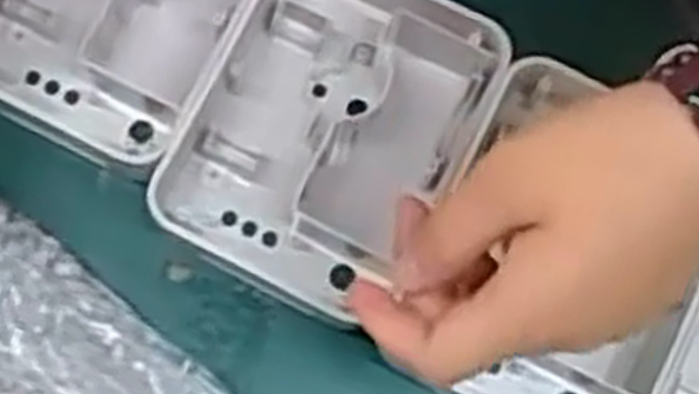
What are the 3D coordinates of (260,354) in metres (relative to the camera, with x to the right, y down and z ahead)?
(-0.035, 0.061, 0.491)

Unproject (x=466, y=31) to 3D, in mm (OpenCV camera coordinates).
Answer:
(45, -64, 488)

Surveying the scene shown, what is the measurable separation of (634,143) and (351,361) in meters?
0.20

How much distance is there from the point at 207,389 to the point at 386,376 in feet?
0.31

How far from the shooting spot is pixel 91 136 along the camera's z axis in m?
0.50

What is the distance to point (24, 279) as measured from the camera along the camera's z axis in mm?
422

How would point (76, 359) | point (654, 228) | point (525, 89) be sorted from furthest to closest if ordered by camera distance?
point (525, 89)
point (76, 359)
point (654, 228)

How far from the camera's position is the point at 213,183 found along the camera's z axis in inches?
19.52

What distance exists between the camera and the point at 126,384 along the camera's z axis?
16.71 inches

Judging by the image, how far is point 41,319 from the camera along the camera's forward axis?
16.56 inches

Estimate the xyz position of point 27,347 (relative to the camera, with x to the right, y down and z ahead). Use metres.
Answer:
(-0.109, 0.051, 0.420)

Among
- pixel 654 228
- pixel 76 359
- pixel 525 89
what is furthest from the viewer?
pixel 525 89

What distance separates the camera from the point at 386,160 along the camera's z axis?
51.3cm

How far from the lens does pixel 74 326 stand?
42.2 centimetres

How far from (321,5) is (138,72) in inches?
3.12

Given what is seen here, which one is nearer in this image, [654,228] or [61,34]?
[654,228]

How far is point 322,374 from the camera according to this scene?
49.6 cm

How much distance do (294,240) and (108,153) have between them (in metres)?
0.08

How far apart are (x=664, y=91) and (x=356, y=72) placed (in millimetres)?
189

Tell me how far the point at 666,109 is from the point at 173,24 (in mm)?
234

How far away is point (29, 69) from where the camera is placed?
1.649ft

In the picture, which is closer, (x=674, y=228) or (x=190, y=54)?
(x=674, y=228)

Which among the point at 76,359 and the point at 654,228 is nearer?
the point at 654,228
